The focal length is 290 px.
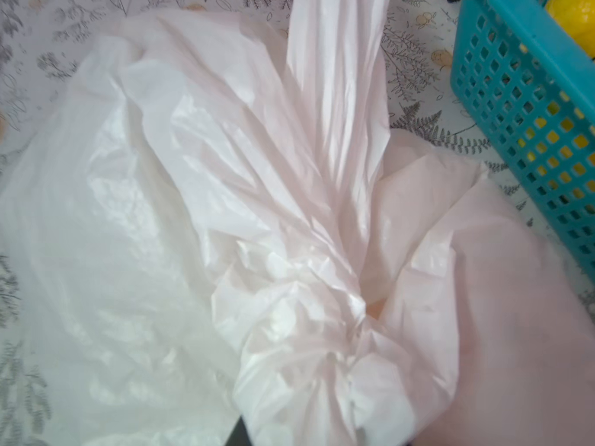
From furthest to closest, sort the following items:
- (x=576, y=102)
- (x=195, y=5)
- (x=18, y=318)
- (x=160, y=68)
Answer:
1. (x=195, y=5)
2. (x=18, y=318)
3. (x=576, y=102)
4. (x=160, y=68)

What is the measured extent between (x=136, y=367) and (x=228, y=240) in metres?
0.056

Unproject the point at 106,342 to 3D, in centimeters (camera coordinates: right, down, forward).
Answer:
(-6.5, 3.9, 10.6)

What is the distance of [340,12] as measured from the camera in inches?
3.71

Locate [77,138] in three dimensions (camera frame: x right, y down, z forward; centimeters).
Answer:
(-7.5, -2.7, 10.5)

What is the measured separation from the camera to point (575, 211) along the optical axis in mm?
164

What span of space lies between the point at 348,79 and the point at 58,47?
32.5cm

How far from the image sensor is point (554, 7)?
0.203m

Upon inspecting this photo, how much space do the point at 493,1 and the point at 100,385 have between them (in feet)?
0.736

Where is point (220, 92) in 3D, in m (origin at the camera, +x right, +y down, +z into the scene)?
(-0.022, -0.036, 0.087)

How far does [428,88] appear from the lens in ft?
0.787

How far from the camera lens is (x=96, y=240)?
10.2 cm

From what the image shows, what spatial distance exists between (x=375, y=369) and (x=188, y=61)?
0.097m

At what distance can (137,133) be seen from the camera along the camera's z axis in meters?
0.097

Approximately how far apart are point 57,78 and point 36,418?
10.04 inches

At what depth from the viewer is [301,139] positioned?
0.086m

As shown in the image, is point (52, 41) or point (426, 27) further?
point (52, 41)

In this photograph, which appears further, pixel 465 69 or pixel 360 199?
pixel 465 69

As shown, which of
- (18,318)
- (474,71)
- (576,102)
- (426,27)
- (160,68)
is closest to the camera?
(160,68)

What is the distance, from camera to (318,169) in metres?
0.090

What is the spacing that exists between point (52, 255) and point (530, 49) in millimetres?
212

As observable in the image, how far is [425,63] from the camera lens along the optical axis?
0.247 meters
